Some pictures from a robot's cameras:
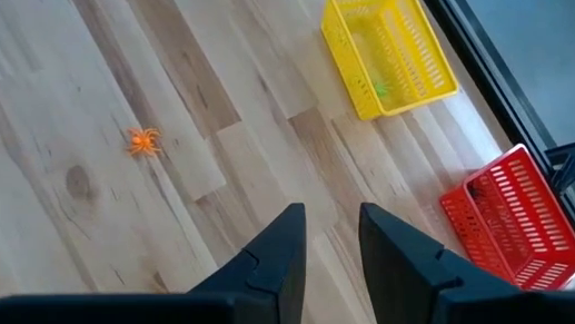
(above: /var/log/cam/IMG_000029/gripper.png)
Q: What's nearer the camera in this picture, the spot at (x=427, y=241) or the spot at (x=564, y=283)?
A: the spot at (x=427, y=241)
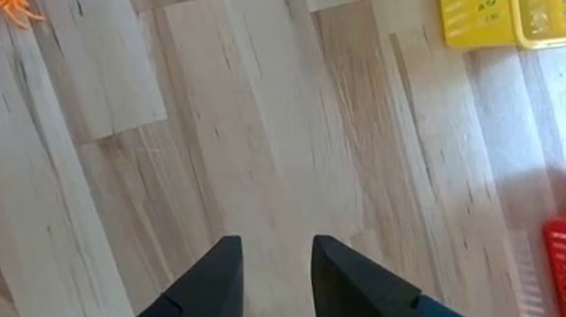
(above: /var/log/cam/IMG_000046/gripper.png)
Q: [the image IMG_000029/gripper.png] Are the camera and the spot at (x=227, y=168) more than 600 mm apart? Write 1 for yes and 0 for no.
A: 0
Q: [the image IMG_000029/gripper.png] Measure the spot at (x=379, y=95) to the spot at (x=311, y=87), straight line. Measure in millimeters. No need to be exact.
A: 86 mm
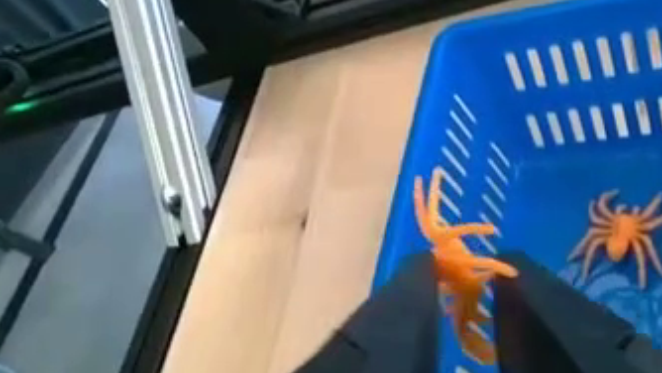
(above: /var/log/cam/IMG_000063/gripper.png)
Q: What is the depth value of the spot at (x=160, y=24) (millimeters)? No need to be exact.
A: 290 mm
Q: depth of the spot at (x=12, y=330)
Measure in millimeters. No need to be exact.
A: 1820 mm
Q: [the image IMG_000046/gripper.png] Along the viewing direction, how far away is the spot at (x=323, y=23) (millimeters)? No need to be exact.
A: 249 mm
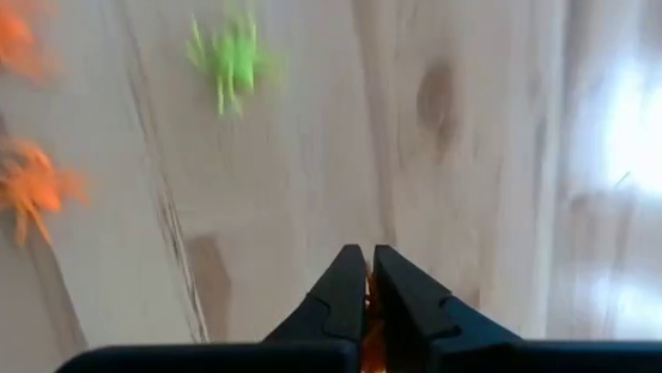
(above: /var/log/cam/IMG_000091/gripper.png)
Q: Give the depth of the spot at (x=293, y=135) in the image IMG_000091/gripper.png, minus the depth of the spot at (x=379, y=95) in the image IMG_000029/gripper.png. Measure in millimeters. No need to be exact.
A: -271 mm
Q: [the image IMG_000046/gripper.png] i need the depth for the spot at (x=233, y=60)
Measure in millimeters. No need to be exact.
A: 228 mm
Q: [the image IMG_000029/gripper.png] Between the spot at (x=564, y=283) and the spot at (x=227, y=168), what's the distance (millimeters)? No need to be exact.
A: 372 mm
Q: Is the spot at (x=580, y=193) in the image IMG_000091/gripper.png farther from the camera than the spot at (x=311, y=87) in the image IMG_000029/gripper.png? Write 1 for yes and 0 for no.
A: 0
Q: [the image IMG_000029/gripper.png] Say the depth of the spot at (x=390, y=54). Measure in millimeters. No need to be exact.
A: 443 mm
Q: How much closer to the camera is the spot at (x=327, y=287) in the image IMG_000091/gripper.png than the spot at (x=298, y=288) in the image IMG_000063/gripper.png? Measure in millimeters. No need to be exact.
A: 171 mm
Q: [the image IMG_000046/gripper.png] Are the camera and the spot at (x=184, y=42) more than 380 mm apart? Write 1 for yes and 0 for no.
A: 0
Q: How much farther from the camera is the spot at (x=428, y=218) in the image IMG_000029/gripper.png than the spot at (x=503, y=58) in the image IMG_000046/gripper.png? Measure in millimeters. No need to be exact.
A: 105 mm
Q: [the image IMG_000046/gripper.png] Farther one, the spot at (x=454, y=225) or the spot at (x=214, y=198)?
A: the spot at (x=454, y=225)
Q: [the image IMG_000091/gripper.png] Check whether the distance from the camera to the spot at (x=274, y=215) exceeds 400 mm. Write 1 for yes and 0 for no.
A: 0
